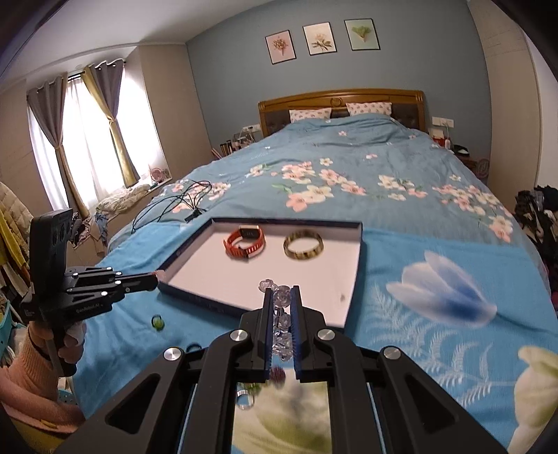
Which lies at a shorter distance from the camera: the orange watch at [247, 232] or the blue floral bedspread at [450, 286]? Format: JSON

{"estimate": "blue floral bedspread"}

For a two-finger grasp, how wide is the orange watch at [247, 232]? In centimetres, please. Format: JSON

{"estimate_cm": 6.9}

So how far is the blue floral bedspread at [450, 286] from the orange watch at [247, 232]? In centimetres, please. Format: JSON

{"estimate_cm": 33.4}

